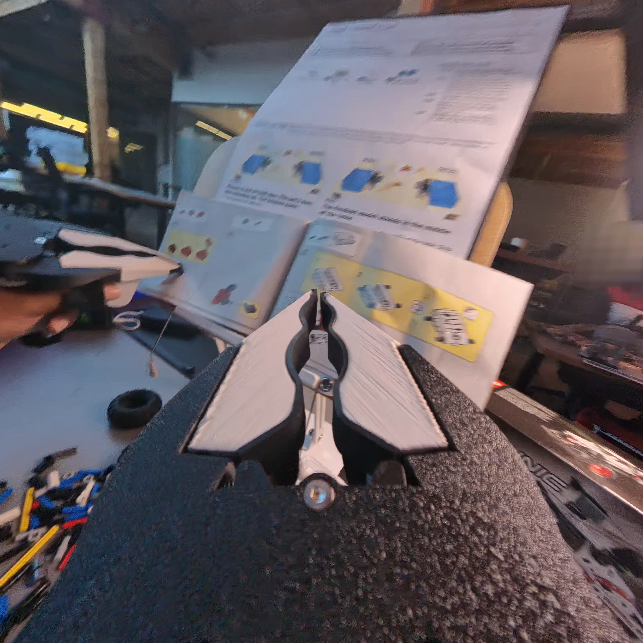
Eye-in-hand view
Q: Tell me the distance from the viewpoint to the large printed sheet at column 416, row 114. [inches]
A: Roughly 10.4 inches from the viewpoint.
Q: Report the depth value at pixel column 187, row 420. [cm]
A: That's 7.0 centimetres.
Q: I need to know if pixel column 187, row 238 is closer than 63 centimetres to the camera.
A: Yes.
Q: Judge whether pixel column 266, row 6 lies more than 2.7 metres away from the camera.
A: Yes.
